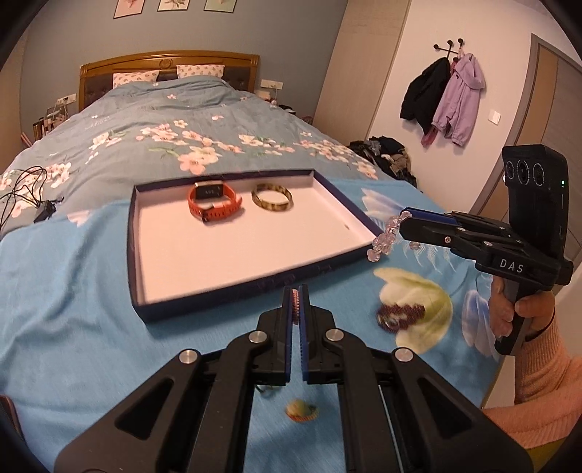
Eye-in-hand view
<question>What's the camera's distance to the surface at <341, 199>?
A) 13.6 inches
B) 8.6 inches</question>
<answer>A</answer>
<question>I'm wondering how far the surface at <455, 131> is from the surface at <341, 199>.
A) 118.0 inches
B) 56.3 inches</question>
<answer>B</answer>
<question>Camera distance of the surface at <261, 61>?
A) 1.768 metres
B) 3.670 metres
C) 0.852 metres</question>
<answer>A</answer>
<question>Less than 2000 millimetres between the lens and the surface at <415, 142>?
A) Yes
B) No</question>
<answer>A</answer>
